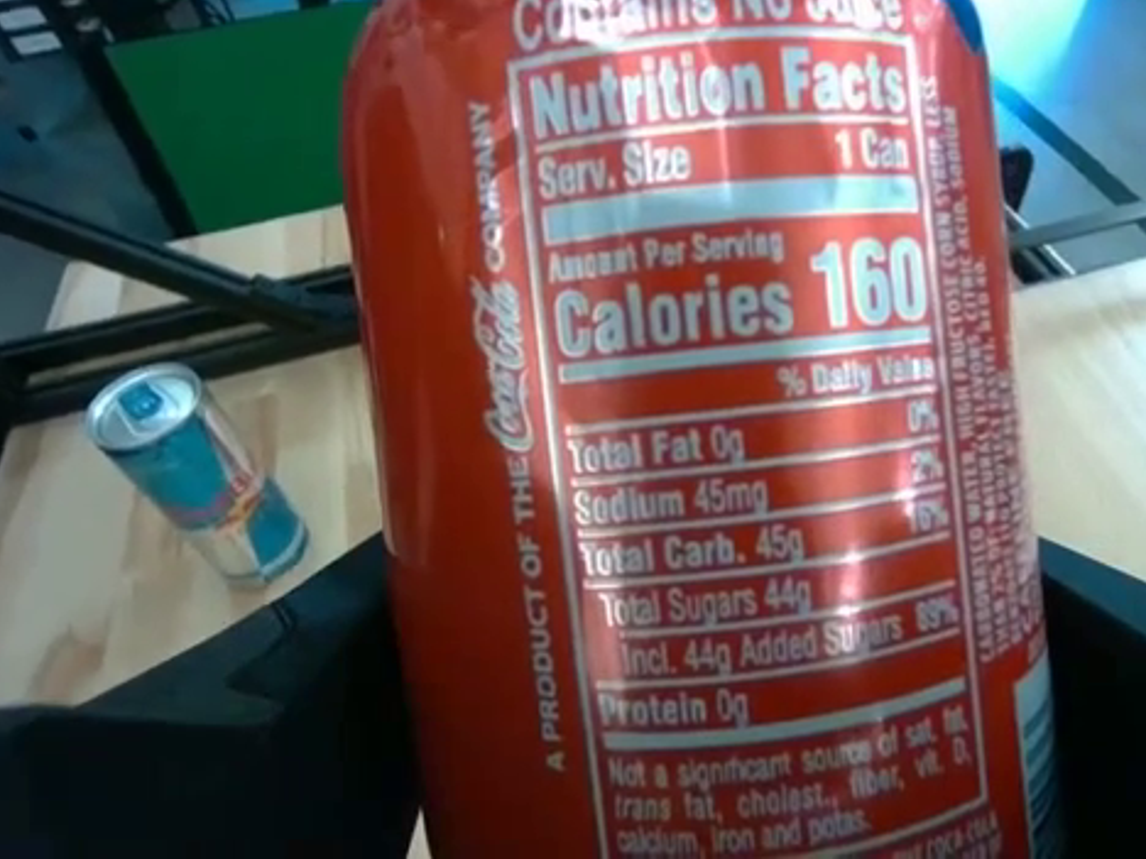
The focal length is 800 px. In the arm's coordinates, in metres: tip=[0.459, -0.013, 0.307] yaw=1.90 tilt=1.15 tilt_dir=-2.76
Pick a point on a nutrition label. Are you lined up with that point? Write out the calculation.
Nutrition label: at (718, 419)
Going straight down, the gripper lands at: (729, 549)
Error right in the picture ≈ 0.000 m
Error up in the picture ≈ -0.021 m, after correcting for the viewing angle (in raw pixels, the point is above the landing spot)
Picture right, in the arm's axes = (cos(yaw), sin(yaw)) = (cos(1.90), sin(1.90)) = (-0.323, 0.946)
Picture up, in the arm's axes = (-sin(yaw), cos(yaw)) = (-0.946, -0.323)
Move = error right * picture right + error up * picture up = 0.000 * (-0.323, 0.946) + (-0.021) * (-0.946, -0.323) = (0.020, 0.007) m
Goal = tip + move = (0.459, -0.013) + (0.020, 0.007) = (0.479, -0.006) m
Length of the move = sqrt(0.020^2 + 0.007^2) = 0.021 m
Lined up (within 0.02 m)? 0.021 >= 0.02, so no
